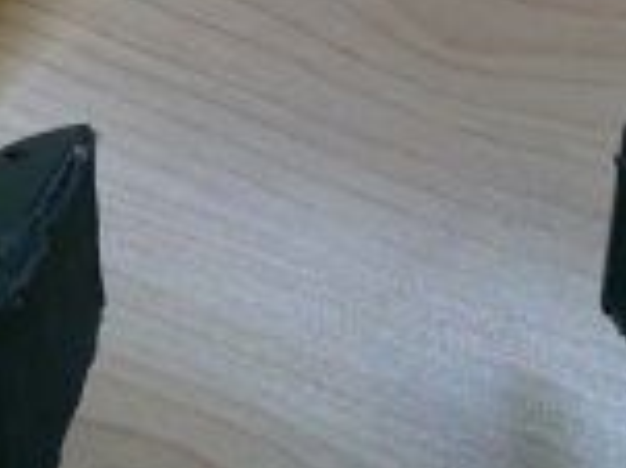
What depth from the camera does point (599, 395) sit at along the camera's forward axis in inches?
5.30

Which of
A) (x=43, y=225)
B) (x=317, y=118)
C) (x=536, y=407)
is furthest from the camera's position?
(x=317, y=118)

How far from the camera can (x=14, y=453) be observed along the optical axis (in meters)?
0.073

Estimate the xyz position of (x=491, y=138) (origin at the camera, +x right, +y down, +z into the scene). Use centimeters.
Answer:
(3.0, -1.6, 15.4)

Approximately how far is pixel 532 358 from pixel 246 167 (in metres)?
0.055

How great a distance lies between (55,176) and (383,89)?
84mm

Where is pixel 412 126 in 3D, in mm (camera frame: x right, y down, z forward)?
(17, -19, 156)

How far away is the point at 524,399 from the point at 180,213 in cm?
6.2

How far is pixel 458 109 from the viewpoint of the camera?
157 millimetres

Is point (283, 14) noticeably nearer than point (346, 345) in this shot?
No

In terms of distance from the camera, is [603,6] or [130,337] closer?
[130,337]

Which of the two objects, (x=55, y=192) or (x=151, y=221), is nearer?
(x=55, y=192)

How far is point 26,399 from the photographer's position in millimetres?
76

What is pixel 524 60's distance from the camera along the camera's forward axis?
0.526 feet

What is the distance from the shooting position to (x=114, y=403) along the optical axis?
0.452 feet

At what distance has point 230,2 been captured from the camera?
170mm

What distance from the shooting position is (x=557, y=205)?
0.485 feet

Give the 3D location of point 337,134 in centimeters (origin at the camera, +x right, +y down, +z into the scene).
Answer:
(0.4, -1.7, 15.6)

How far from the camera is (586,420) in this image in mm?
133

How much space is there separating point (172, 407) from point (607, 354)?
6.5 centimetres

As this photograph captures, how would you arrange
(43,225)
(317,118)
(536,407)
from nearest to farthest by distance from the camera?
(43,225), (536,407), (317,118)

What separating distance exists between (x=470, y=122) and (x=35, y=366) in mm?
97
